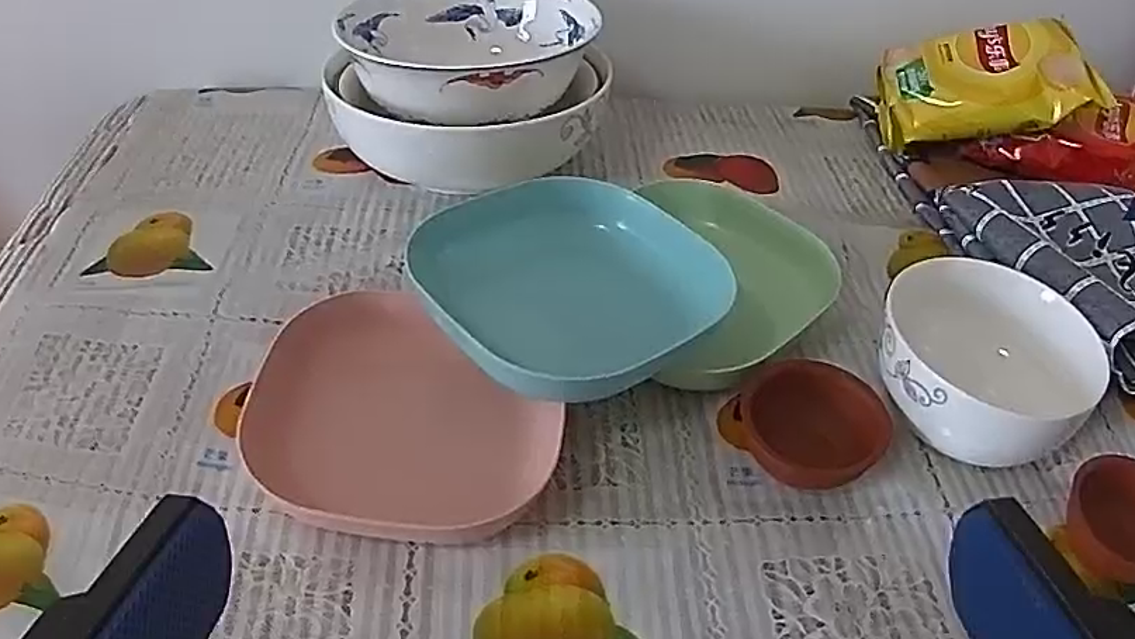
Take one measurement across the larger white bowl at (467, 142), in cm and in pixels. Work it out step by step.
Actual size ≈ 16.3 cm
Opposite edges: (332, 124), (594, 123)
Size in pixels = √((594 - 332)² + (124 - 123)²) = 262 px
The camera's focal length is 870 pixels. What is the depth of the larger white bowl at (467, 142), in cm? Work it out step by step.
Depth = focal length × actual size / size in pixels = 870 × 16.3 / 262 = 54.1 cm
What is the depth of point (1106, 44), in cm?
72.9
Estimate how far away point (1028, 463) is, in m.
0.40
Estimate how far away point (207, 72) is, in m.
0.66
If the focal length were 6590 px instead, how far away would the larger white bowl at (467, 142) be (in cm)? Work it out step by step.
Depth = focal length × actual size / size in pixels = 6590 × 16.3 / 262 = 410.0 cm
